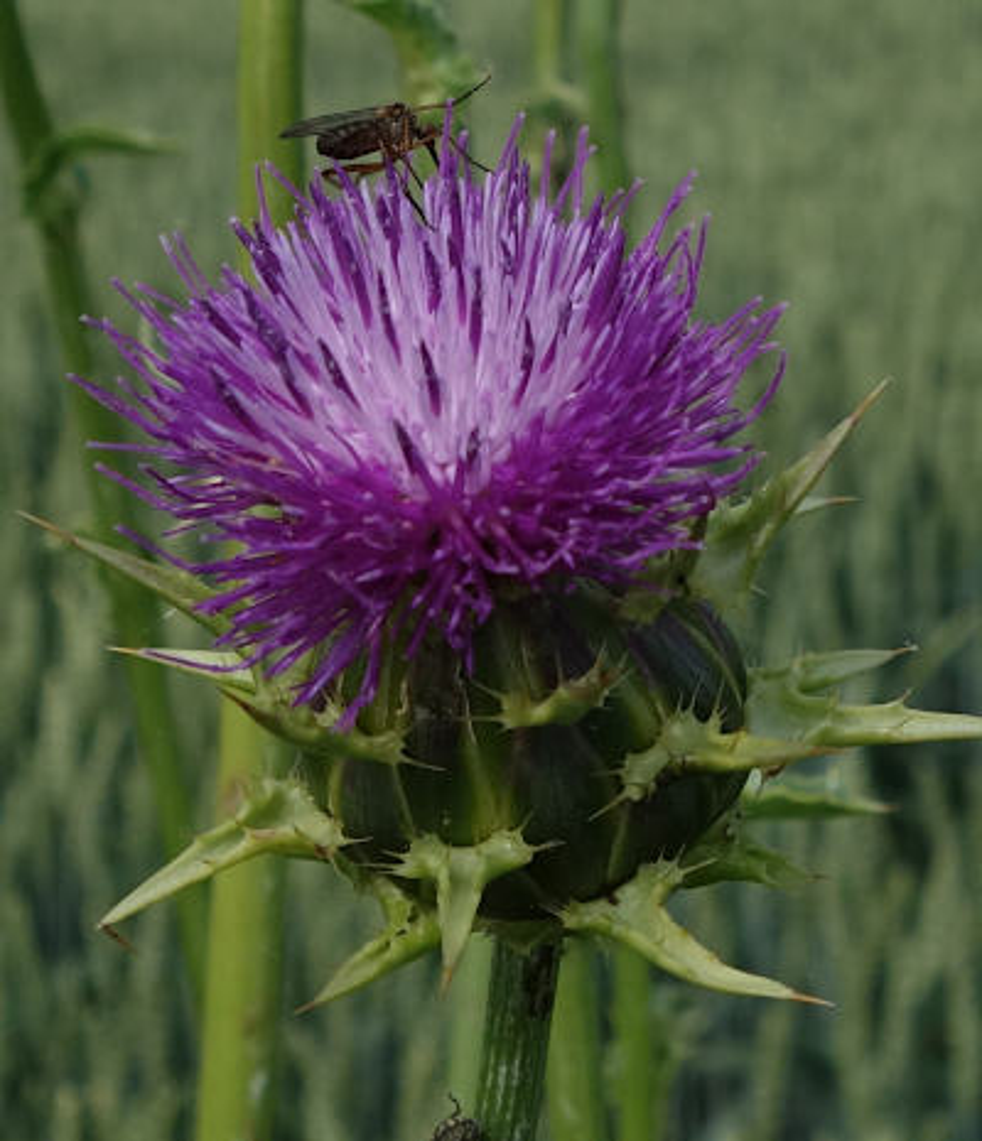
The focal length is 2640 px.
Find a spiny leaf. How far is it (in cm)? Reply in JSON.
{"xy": [666, 936], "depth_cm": 18.0}
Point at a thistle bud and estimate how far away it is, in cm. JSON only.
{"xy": [548, 749], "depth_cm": 19.1}
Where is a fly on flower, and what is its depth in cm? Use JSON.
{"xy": [376, 136], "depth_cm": 21.4}
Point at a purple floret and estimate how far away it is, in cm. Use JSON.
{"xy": [433, 408], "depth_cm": 18.8}
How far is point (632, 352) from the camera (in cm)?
18.8
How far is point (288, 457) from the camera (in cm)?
18.7
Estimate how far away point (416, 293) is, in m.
0.195
